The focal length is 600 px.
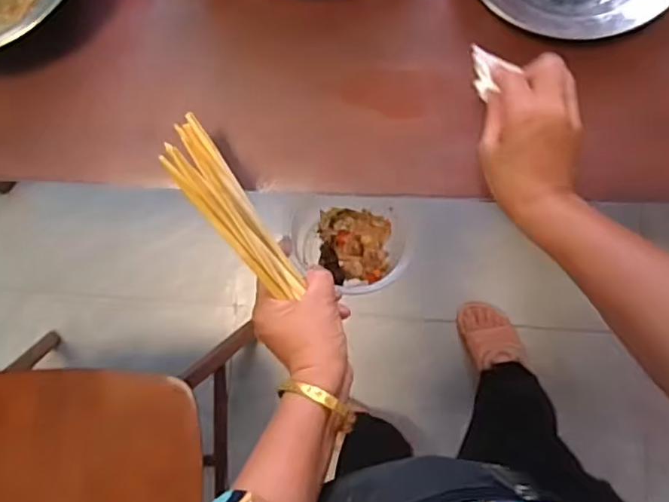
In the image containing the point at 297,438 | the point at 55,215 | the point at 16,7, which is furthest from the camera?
the point at 55,215

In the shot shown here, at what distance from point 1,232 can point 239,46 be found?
3.231ft

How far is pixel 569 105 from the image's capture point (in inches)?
17.34

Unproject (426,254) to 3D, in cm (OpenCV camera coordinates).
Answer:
(21.2, 0.0, 141.8)

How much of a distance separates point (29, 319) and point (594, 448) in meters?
1.161

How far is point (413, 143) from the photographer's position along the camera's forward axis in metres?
0.503

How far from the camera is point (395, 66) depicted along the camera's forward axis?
507mm

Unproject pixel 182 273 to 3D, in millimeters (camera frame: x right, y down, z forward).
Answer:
(-326, 43, 1269)

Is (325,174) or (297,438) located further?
(325,174)

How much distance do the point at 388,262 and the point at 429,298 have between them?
87.6 centimetres

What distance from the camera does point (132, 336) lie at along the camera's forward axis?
1.256m

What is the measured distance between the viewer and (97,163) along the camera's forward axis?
0.507m

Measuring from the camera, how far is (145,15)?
51.1cm

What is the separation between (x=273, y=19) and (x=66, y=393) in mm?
609

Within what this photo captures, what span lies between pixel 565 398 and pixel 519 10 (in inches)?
37.18

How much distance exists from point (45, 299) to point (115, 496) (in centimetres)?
57.6

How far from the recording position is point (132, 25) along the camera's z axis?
51.1 cm

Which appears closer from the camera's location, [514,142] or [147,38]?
[514,142]

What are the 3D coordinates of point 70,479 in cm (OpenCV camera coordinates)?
(-36.9, 31.1, 84.5)

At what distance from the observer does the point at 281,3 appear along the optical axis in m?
0.509

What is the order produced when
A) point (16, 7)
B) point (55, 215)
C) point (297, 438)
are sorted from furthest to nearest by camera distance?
point (55, 215), point (16, 7), point (297, 438)

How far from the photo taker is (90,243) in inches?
49.20

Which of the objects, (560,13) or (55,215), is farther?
(55,215)
